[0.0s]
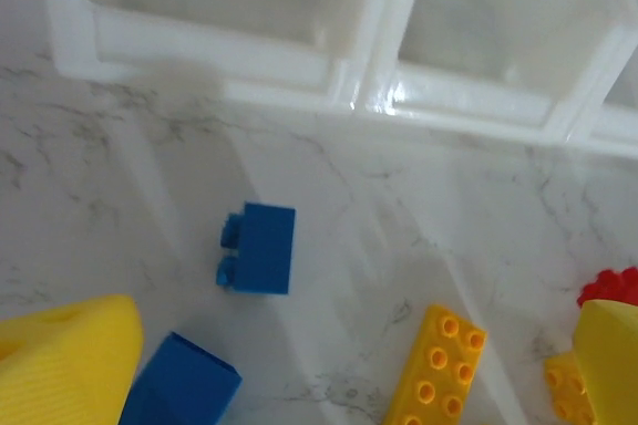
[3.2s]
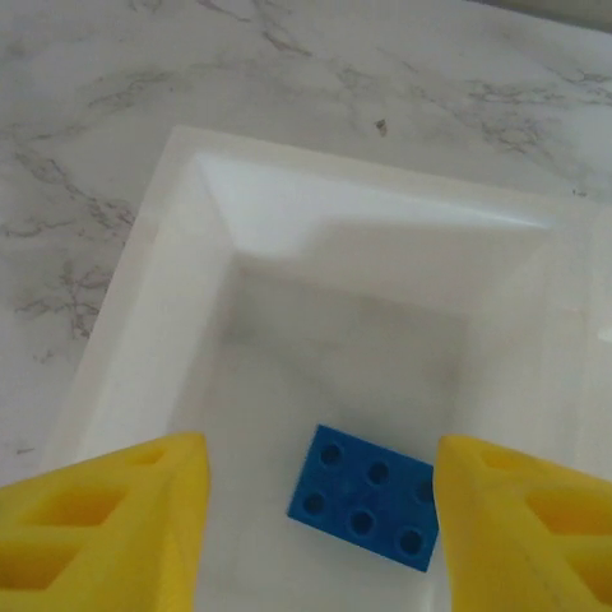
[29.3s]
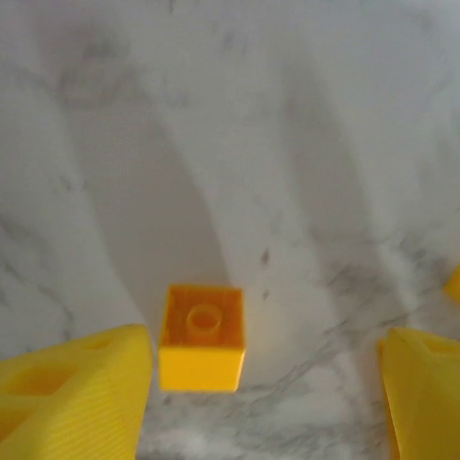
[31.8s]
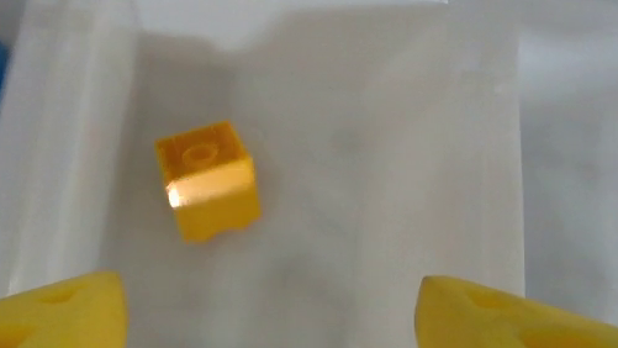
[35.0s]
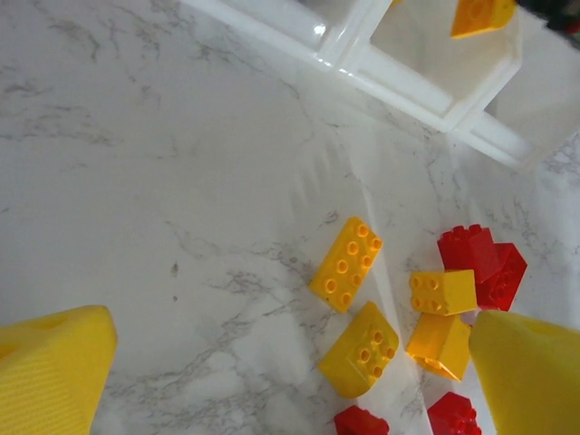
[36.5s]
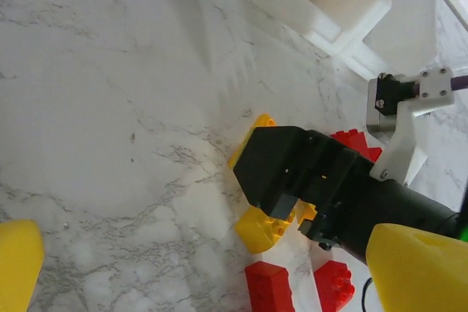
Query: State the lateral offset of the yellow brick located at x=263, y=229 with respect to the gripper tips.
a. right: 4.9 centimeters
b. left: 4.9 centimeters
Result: a.
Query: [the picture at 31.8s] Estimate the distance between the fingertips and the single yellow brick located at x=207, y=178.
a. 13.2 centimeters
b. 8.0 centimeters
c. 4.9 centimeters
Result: b.
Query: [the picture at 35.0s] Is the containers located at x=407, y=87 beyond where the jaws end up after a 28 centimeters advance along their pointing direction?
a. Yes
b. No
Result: b.
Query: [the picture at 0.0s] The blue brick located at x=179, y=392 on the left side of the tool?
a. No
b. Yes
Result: b.
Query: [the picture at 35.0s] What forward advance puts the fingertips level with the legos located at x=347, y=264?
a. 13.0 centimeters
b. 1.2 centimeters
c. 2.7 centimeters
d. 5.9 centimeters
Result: a.
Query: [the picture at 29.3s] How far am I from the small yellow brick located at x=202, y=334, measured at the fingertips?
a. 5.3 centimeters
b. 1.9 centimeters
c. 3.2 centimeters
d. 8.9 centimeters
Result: a.
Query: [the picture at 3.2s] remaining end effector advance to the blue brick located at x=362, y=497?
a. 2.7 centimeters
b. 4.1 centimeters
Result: b.
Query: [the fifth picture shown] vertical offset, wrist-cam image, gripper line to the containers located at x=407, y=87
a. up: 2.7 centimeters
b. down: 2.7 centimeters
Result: a.
